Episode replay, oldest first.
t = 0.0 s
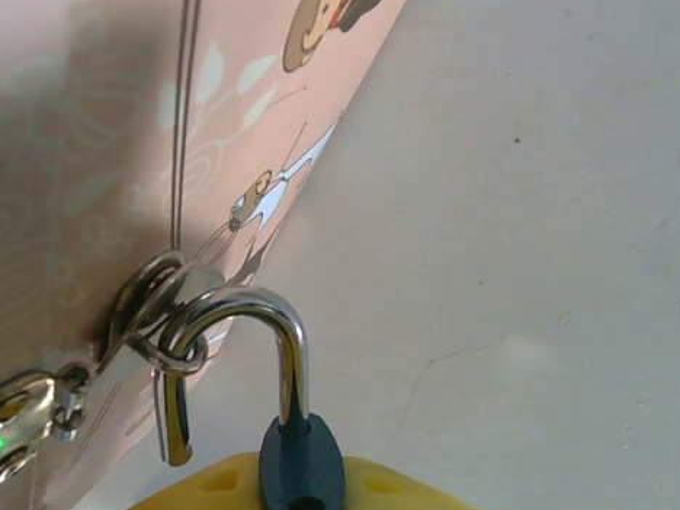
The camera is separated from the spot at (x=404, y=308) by 5 inches.
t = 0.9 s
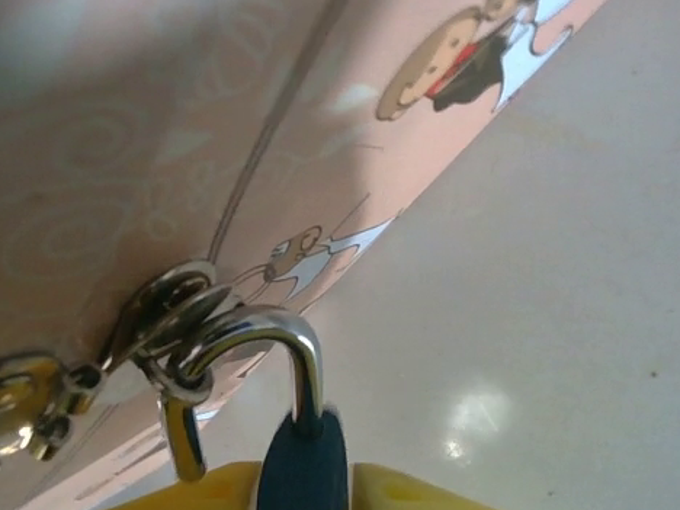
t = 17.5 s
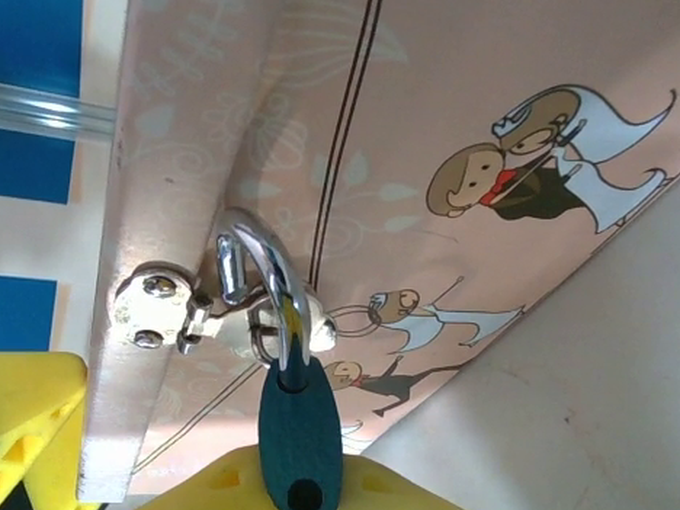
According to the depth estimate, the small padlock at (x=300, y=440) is 3 inches from the camera.
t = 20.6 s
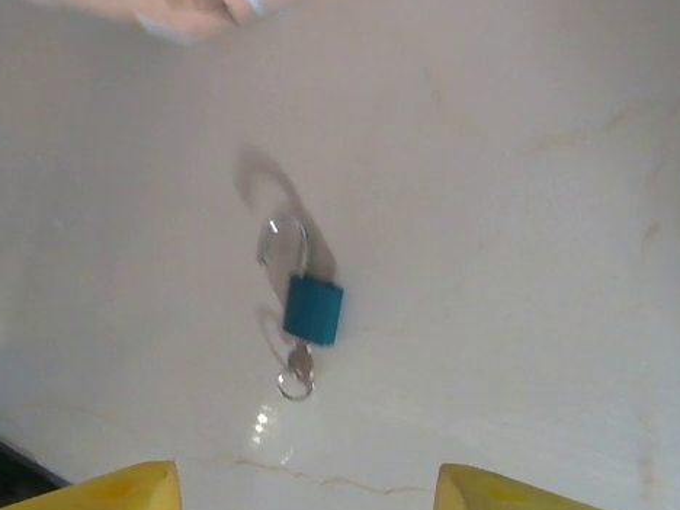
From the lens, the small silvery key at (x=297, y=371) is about 10 inches away.
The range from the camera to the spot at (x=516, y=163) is 8 inches.
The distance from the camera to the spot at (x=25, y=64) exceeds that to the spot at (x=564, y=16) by 6 inches.
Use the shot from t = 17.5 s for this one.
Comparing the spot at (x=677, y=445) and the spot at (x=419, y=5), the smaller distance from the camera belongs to the spot at (x=419, y=5).
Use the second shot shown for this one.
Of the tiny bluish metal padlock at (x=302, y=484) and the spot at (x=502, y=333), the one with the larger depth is the spot at (x=502, y=333).
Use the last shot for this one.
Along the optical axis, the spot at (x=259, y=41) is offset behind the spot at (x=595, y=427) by 2 inches.
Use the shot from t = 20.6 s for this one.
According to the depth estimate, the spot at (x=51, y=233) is 13 inches from the camera.
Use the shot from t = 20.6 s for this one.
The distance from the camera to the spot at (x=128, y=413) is 12 inches.
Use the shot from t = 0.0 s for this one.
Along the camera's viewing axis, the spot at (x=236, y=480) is 3 inches out.
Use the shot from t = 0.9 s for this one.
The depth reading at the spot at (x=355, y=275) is 5 inches.
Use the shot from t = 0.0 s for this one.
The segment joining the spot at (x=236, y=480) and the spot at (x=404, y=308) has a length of 2 inches.
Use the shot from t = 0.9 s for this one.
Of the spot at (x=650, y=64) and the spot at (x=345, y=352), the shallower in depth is the spot at (x=650, y=64).
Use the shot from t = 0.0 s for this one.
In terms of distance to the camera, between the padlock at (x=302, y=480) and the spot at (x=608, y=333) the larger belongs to the spot at (x=608, y=333).
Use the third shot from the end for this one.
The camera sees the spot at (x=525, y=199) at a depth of 4 inches.
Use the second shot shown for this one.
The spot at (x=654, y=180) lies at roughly 3 inches from the camera.
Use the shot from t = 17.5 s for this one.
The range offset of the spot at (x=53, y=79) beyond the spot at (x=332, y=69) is 26 inches.
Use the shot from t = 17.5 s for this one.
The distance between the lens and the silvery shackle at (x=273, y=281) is 3 inches.
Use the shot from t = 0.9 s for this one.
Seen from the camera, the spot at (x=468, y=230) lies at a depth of 4 inches.
